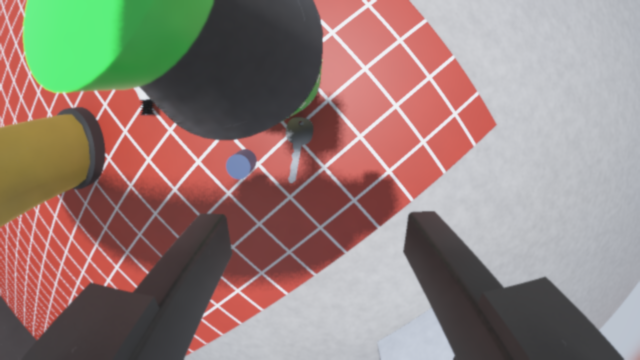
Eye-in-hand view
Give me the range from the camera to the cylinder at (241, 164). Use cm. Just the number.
20.3
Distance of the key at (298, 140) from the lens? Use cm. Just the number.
21.7
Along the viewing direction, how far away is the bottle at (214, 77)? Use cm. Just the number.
4.8
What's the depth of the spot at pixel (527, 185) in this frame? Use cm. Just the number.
121.1
